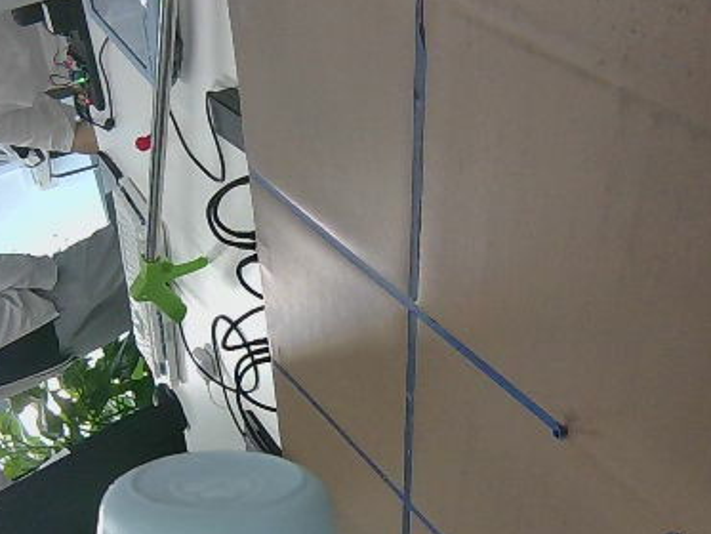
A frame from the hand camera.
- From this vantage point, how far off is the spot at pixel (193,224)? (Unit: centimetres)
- 122 centimetres
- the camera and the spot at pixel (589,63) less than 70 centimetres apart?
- yes
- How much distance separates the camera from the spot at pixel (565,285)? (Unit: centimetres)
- 51 centimetres
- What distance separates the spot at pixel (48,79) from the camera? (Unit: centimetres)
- 169 centimetres
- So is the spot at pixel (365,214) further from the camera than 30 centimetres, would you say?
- yes
